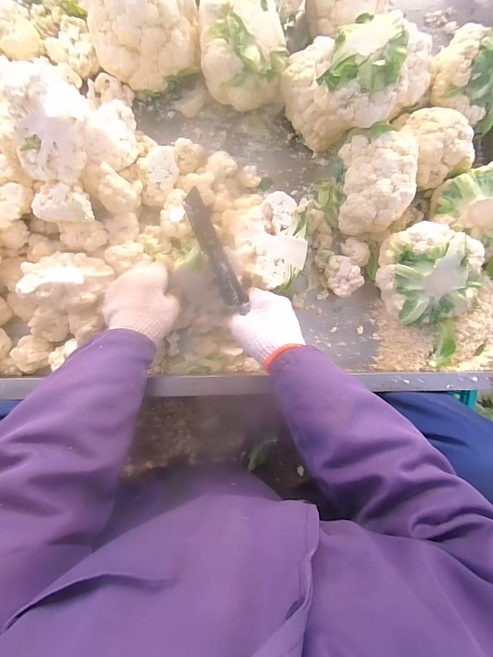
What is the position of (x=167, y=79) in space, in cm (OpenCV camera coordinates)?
(-13.4, -42.1, 55.1)

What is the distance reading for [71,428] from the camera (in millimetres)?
313

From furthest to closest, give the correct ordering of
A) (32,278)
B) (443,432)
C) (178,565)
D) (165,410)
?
(165,410) → (32,278) → (443,432) → (178,565)

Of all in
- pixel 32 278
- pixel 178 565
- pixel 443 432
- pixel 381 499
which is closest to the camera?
pixel 178 565

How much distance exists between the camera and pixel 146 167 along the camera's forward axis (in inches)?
20.32

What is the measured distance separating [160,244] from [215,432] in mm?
520

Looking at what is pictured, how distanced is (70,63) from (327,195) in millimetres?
486

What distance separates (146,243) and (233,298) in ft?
0.627

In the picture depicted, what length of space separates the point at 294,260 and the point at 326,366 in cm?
22.4

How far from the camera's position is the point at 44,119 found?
15.23 inches

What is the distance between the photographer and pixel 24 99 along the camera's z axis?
366 mm

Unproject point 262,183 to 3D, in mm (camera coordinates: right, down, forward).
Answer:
(30, -263, 592)

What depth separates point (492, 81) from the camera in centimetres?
53.9

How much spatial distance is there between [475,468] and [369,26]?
559 mm

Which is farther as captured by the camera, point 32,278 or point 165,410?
point 165,410

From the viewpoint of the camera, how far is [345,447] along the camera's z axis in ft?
1.117

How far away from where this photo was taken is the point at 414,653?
14.3 centimetres

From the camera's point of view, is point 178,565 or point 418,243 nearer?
point 178,565

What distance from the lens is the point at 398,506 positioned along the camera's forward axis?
0.986 ft

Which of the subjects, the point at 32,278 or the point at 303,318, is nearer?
the point at 32,278

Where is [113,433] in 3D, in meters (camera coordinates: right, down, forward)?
(-0.143, 0.113, 0.350)

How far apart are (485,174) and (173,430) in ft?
2.747

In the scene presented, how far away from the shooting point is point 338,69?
42.7cm
